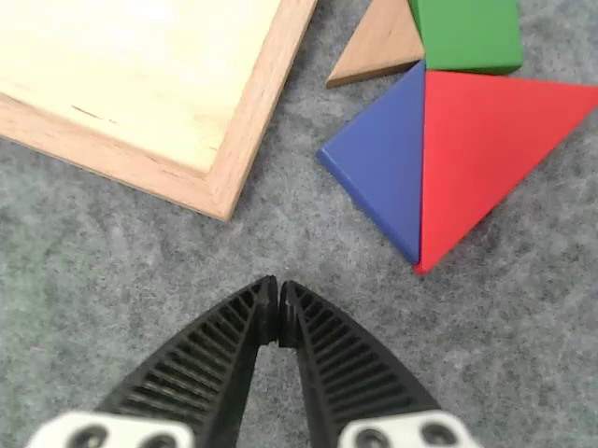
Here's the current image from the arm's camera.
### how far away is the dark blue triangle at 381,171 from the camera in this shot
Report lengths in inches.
approximately 5.3 inches

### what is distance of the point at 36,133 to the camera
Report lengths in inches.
approximately 4.9 inches

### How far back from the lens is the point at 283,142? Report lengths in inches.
approximately 5.6 inches

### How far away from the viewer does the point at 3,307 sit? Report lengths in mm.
approximately 127 millimeters

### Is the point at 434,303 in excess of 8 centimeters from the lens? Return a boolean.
true

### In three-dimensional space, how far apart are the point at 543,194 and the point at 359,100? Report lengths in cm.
approximately 7.3 centimeters

